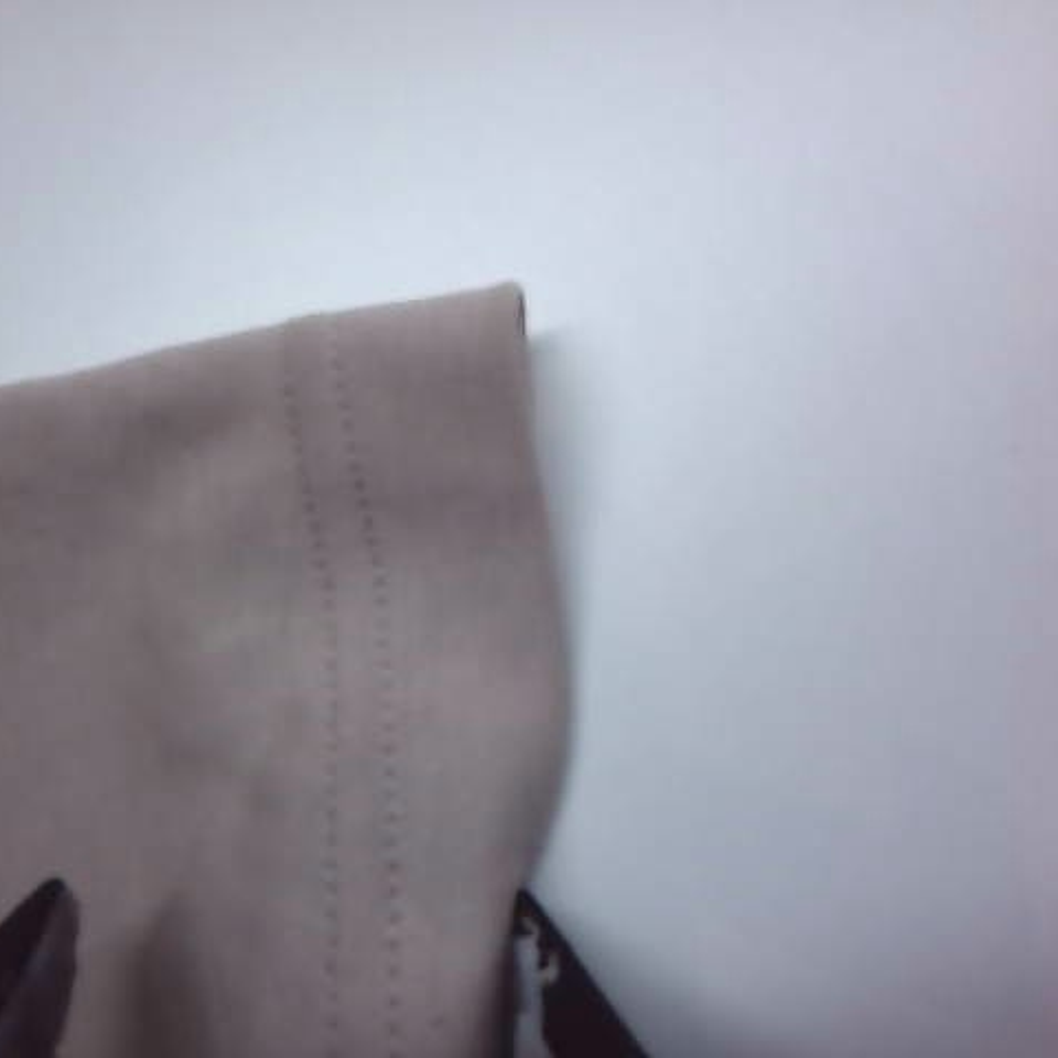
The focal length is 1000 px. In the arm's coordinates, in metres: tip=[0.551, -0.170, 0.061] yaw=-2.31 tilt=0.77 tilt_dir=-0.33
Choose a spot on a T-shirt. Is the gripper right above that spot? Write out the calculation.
T-shirt: pixel (362, 706)
Where the gripper would land: (316, 903)
Gap right in the image ≈ 0.004 m
Gap up in the image ≈ 0.019 m
Image right, in the arm's axes = (cos(yaw), sin(yaw)) = (cos(-2.31), sin(-2.31)) = (-0.674, -0.739)
Image up, in the arm's axes = (-sin(yaw), cos(yaw)) = (0.739, -0.674)
Move = gap right × image right + gap up × image up = 0.004 × (-0.674, -0.739) + 0.019 × (0.739, -0.674) = (0.011, -0.016) m
Target = tip + move = (0.551, -0.170) + (0.011, -0.016) = (0.562, -0.186) m
Length of the move = √(0.011² + (-0.016)²) = 0.019 m
Lined up (within 0.02 m)? 0.019 < 0.02, so yes
